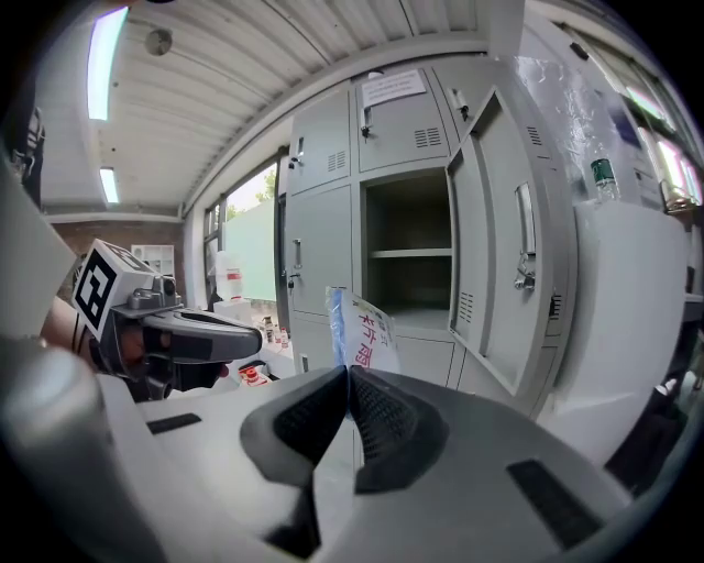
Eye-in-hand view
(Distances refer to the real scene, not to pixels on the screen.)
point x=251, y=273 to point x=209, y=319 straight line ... 2208 mm
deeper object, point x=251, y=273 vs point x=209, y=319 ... point x=251, y=273
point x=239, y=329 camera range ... 131 mm
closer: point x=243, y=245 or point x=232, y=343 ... point x=232, y=343
